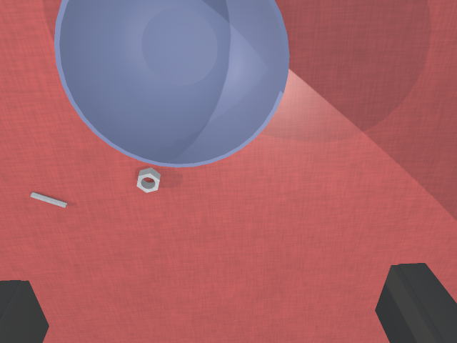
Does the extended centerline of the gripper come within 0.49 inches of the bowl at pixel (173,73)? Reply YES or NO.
NO

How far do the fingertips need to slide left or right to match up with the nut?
2.4 inches to the left or so.

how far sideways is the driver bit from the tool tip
It comes to 6.1 inches to the left.

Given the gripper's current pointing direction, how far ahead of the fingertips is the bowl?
That'd be 8.0 inches.

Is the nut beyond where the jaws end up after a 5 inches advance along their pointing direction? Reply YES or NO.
YES

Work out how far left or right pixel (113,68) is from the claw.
That's 2.8 inches to the left.

